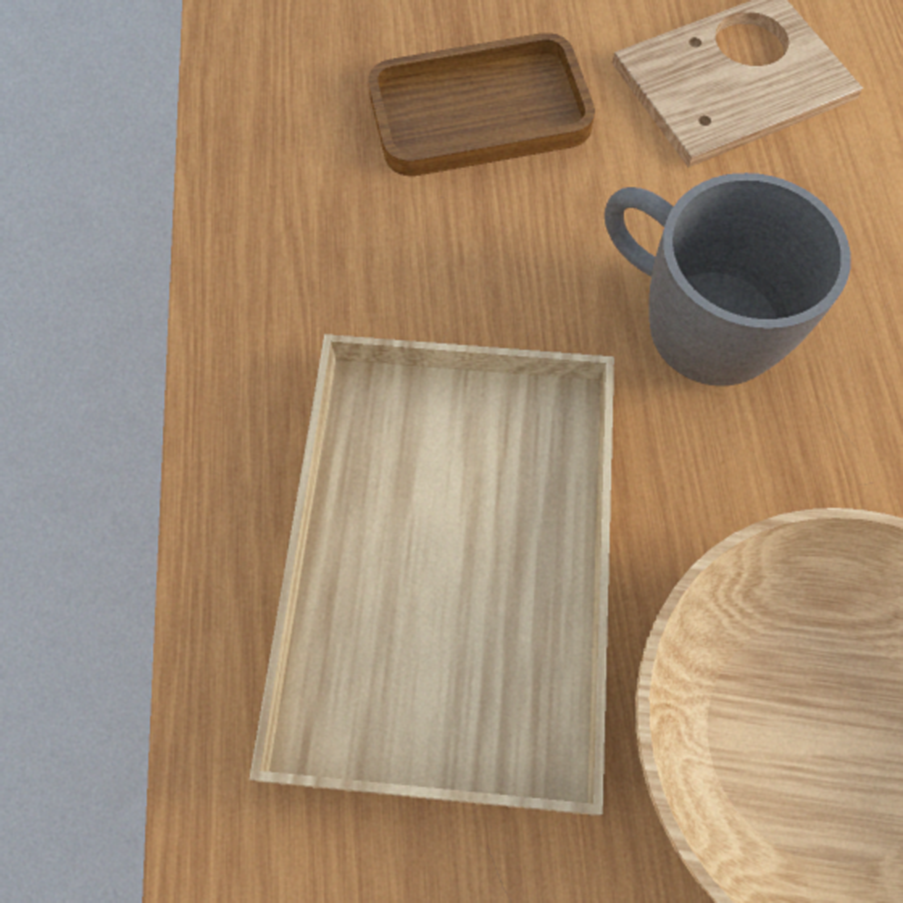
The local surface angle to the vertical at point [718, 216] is 3°.
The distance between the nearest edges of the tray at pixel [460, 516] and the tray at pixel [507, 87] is 0.120m.
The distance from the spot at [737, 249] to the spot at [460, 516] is 0.201m.
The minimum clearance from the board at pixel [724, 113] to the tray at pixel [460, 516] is 0.146m.
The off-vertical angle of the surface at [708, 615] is 44°.
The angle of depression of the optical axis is 67°.
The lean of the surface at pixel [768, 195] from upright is 1°.
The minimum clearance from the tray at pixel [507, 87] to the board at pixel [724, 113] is 0.025m.
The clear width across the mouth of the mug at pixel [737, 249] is 0.075m.
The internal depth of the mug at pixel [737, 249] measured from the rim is 0.066m.
